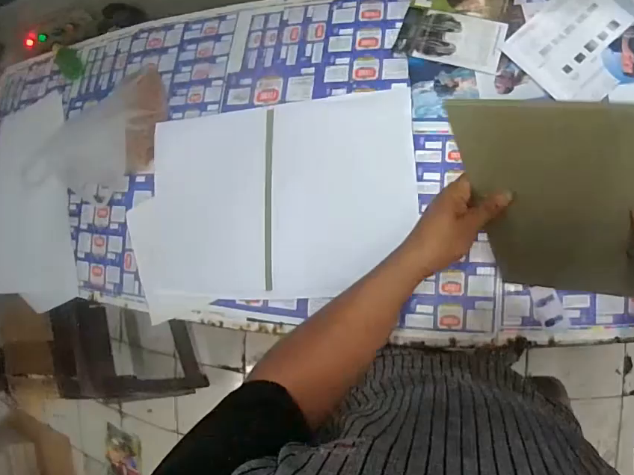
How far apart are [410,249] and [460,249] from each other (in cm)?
5.0

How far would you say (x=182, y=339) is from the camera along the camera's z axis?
1.44m

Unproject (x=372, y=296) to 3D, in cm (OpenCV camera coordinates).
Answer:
(5.2, 5.7, 44.2)

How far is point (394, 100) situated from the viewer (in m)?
0.70

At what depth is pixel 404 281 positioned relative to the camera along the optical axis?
45.1 cm

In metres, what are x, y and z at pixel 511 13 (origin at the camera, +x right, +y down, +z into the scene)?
(0.309, -0.368, 0.641)

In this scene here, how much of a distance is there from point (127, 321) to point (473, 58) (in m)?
1.62

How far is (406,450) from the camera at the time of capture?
475 millimetres

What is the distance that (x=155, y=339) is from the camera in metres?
1.65

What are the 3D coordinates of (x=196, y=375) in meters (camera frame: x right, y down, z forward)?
(-0.432, 0.476, 1.505)

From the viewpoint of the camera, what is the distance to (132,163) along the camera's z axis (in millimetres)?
810

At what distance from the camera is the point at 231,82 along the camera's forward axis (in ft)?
2.66

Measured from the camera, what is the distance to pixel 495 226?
1.622 ft

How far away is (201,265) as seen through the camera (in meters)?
0.77
